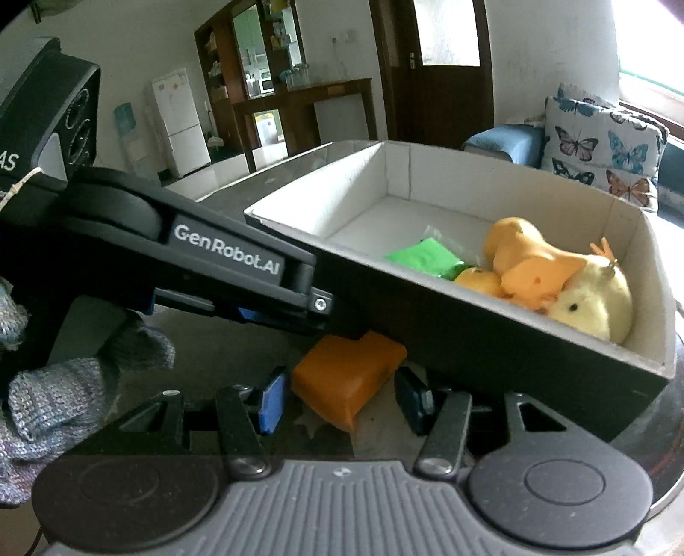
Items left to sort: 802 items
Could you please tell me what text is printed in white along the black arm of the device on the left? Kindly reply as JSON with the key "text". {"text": "GenRobot.AI"}
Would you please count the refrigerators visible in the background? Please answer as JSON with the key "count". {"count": 1}
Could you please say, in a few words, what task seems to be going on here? Sorting small items with a gripper
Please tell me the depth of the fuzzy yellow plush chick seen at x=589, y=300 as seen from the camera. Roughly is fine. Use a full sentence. Measured from the camera, the fuzzy yellow plush chick seen at x=589, y=300 is 0.14 m away.
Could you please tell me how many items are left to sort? There are 802 items left to sort.
